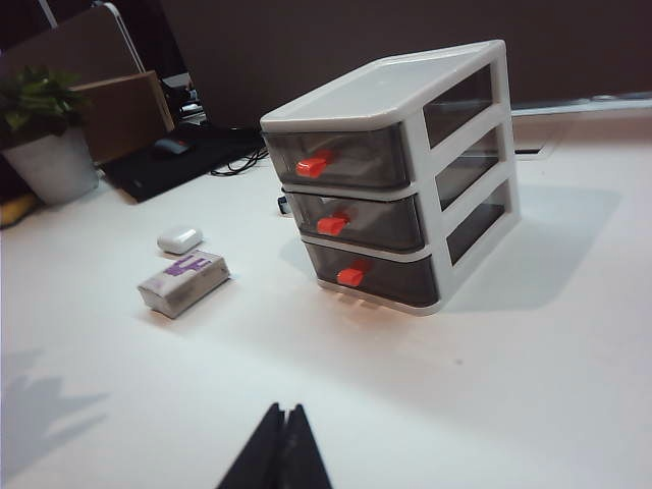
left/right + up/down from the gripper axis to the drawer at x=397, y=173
Right 46 mm and down 33 mm
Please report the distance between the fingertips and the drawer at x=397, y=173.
217 mm
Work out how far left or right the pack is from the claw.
Left 136 mm
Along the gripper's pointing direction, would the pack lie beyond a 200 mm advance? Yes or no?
Yes
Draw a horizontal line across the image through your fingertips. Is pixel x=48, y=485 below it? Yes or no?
Yes
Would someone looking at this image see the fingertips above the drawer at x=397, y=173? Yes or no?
No
